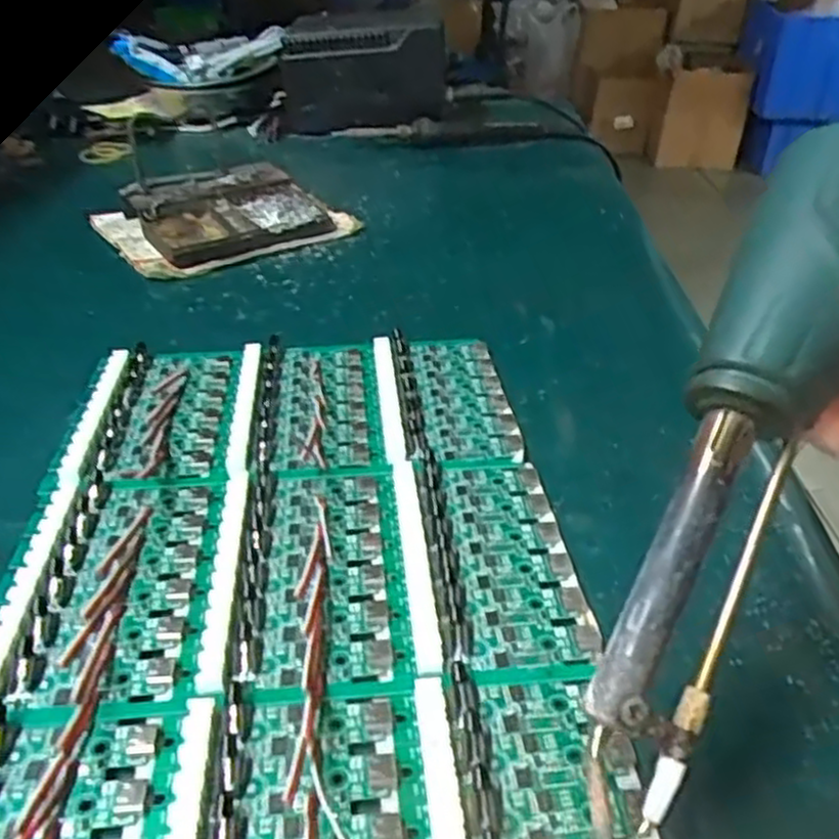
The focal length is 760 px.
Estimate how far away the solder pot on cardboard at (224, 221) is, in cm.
52.6
